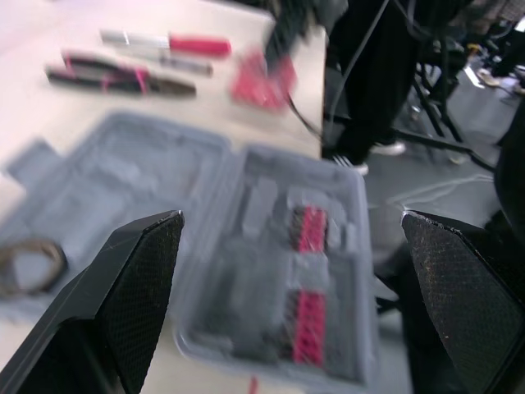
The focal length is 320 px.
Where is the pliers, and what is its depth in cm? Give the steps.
Location: (84, 70)
Edges: (61, 67), (195, 90)
Size in the image = √((195 − 61)² + (90 − 67)²) = 136 px
Actual size ≈ 16.1 cm
Distance from the camera = focal length × actual size / size in the image = 320 × 16.1 / 136 = 37.9 cm
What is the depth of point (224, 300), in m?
0.21
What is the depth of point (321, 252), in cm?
23.8
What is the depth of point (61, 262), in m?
0.20
